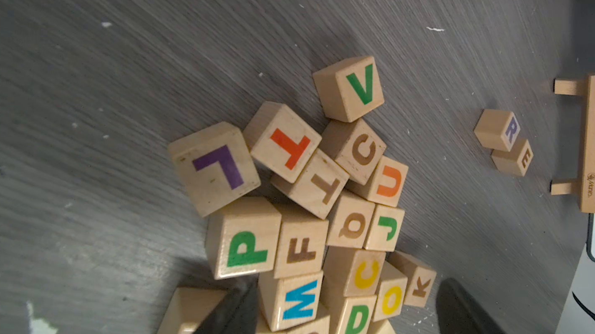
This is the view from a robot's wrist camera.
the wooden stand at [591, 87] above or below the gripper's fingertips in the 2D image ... above
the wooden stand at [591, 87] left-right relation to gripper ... right
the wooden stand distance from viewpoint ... 371 mm
